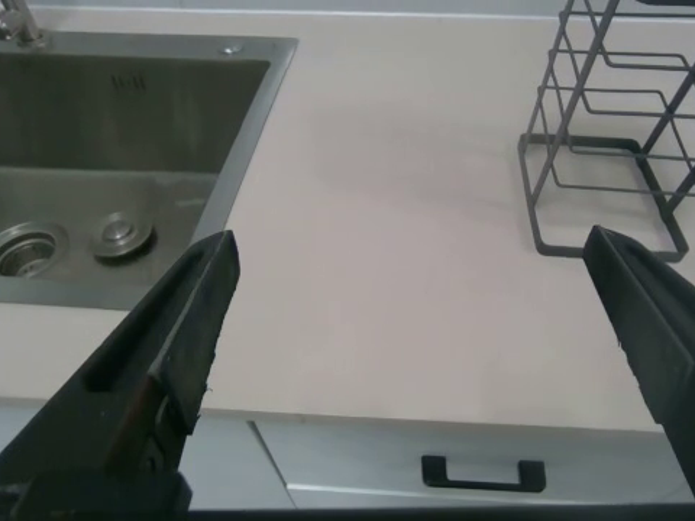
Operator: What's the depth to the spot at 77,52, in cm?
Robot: 63.1 centimeters
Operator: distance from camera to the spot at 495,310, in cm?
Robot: 34.2 centimeters
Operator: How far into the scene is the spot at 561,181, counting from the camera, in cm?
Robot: 42.4 centimeters
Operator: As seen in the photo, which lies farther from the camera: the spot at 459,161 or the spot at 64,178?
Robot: the spot at 64,178
